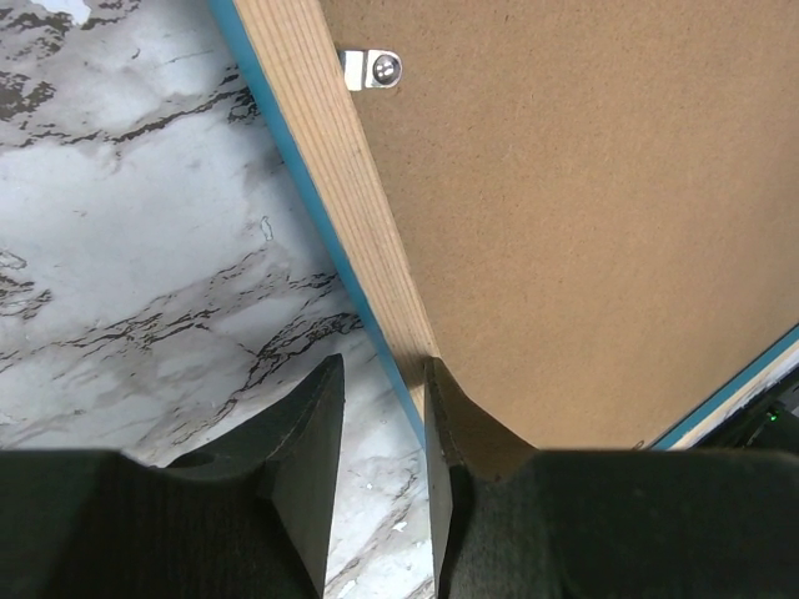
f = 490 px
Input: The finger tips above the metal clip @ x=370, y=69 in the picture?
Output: no
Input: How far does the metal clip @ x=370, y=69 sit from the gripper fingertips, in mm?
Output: 82 millimeters
